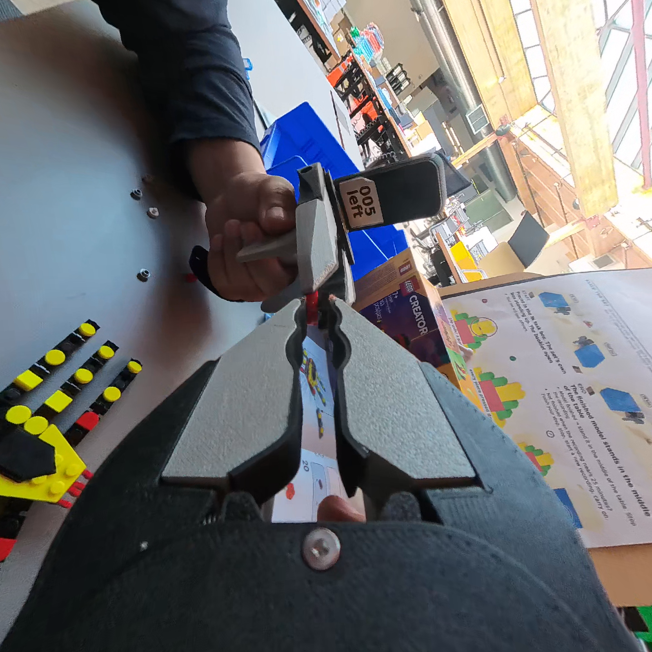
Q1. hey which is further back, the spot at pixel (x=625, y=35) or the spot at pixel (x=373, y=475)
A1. The spot at pixel (x=625, y=35).

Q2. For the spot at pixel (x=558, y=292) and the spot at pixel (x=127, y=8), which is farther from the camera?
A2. The spot at pixel (x=558, y=292).

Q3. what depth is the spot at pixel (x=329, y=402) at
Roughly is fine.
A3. 34cm.

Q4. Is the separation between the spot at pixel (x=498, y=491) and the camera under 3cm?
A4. No.

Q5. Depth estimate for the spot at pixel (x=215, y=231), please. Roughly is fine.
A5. 26cm.

